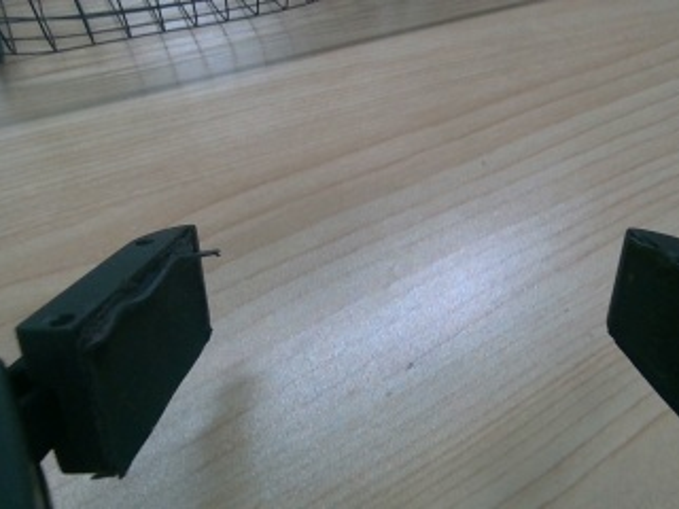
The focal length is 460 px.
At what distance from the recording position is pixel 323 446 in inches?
4.42

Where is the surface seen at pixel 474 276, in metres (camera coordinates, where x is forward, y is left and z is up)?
(0.139, -0.042, -0.007)

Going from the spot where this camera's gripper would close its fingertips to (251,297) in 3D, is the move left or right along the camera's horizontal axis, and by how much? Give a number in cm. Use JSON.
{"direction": "left", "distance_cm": 4.4}

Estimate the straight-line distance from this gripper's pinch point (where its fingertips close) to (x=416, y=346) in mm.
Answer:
29

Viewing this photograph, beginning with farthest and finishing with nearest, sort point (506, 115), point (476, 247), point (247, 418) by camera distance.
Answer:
point (506, 115)
point (476, 247)
point (247, 418)

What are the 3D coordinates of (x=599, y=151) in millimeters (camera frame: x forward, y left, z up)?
(171, -102, 40)

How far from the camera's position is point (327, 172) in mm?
159

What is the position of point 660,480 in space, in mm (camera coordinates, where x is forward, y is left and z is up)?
(108, -81, -57)

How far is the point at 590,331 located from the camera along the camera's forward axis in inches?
5.12

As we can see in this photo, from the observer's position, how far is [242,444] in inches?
4.43

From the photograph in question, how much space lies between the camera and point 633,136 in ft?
0.578

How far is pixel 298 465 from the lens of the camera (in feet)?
0.361

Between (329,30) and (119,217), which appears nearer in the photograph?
(119,217)

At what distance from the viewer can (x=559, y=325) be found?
131 millimetres

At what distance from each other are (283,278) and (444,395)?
5.6 centimetres

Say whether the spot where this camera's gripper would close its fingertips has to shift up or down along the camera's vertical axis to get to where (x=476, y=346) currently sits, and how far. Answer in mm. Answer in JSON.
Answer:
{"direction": "down", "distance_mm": 24}

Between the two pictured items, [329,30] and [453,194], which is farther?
[329,30]

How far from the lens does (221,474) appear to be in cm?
10.9

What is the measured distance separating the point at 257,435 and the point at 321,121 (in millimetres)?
111

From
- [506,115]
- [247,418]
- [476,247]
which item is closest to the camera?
[247,418]

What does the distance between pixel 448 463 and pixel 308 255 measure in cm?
6.9

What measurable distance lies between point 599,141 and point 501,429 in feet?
0.407

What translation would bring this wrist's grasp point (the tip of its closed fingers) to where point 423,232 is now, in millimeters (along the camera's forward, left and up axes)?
(37, -7, 9)

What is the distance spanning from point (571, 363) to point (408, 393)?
1.89 inches

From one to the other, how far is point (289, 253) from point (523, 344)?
73mm

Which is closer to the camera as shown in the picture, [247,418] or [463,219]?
[247,418]

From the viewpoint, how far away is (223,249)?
142 millimetres
